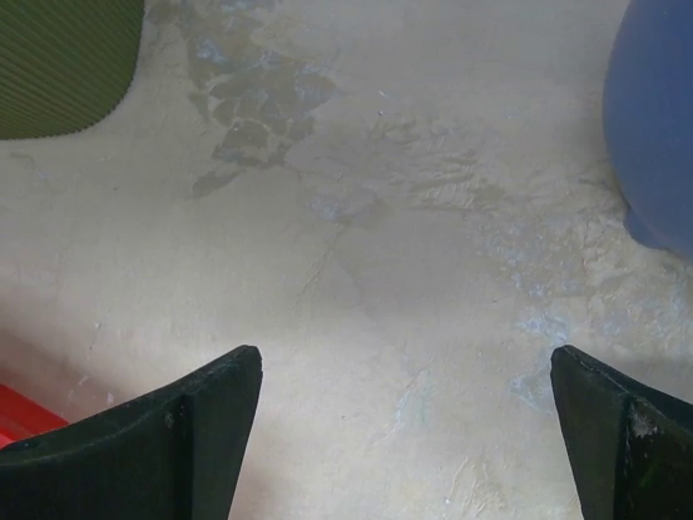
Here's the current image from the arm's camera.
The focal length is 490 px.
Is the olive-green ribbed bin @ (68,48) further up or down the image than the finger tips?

Up.

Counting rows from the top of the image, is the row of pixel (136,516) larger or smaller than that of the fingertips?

Larger.

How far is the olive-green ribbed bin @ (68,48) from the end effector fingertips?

11 in.

